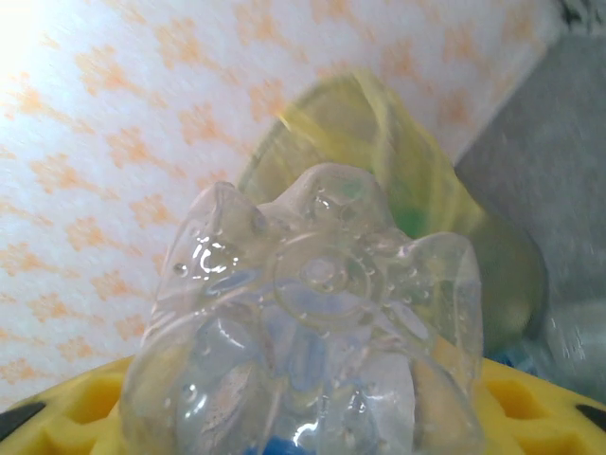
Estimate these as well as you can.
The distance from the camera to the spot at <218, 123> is 0.486 metres.
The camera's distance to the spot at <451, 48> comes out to 0.519 metres.
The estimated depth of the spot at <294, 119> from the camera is 0.400 metres.
